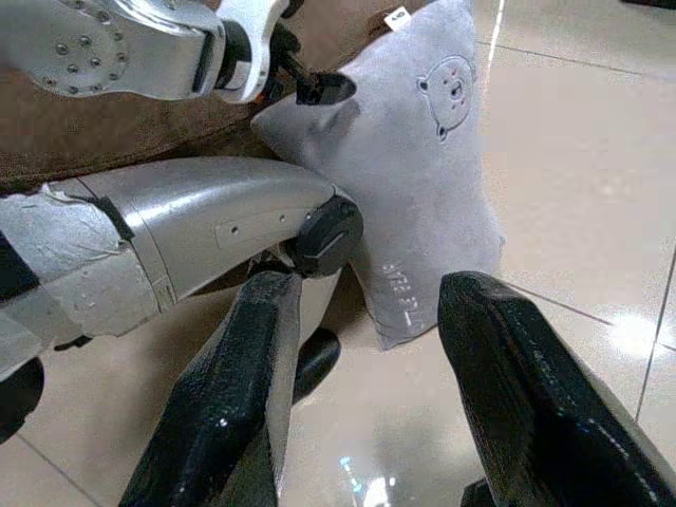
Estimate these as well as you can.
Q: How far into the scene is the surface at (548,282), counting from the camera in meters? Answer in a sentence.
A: That's 0.64 metres.
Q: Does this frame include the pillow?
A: Yes.
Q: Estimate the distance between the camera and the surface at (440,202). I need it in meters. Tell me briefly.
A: 0.49 metres, roughly.
